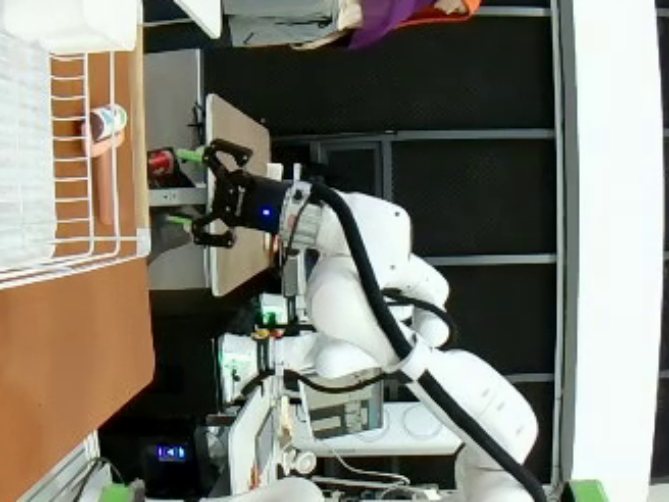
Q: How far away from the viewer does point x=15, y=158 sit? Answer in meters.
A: 0.780 meters, roughly.
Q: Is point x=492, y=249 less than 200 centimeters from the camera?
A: No.
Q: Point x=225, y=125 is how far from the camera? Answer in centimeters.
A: Looks like 198.5 centimeters.
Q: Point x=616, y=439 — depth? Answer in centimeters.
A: Approximately 349.9 centimeters.
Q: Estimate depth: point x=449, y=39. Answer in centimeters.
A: 353.7 centimeters or so.
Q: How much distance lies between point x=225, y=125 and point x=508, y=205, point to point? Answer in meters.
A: Roughly 2.019 meters in a straight line.
